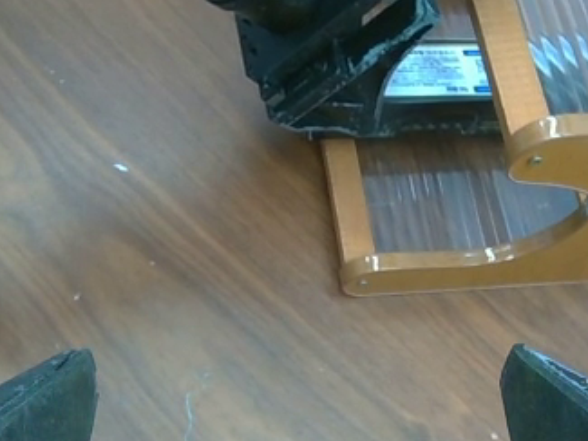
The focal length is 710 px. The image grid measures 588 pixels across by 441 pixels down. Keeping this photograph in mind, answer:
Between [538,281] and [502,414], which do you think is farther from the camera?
[538,281]

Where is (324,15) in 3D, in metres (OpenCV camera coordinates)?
(0.014, -0.093, 0.334)

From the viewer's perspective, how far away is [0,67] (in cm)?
46.2

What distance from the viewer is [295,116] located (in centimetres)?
37.4

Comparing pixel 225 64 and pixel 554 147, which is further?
pixel 225 64

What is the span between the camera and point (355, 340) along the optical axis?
0.418m

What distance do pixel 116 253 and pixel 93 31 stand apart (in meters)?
0.165

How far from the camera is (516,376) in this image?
139 mm

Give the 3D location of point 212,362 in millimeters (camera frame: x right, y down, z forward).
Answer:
(-46, 80, 397)

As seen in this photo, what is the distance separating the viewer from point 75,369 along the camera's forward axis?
0.449ft

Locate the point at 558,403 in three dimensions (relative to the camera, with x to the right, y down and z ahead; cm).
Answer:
(4.4, 3.1, 11.5)

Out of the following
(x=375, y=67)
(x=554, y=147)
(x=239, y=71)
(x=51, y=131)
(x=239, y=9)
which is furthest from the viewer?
(x=239, y=71)

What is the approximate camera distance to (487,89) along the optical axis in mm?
437

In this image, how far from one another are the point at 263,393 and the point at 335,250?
0.335 ft

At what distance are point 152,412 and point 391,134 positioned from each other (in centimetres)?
22.2

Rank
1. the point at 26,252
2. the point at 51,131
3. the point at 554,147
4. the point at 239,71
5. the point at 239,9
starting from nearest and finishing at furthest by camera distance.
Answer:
the point at 554,147 → the point at 239,9 → the point at 26,252 → the point at 51,131 → the point at 239,71

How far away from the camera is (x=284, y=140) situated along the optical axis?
1.557ft

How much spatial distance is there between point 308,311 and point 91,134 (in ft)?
0.575

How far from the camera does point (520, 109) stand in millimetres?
312

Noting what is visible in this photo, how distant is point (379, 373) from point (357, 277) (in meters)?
0.059

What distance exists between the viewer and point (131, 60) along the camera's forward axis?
0.483m

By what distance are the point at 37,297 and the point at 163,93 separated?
159 millimetres

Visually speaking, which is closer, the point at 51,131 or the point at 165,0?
the point at 51,131
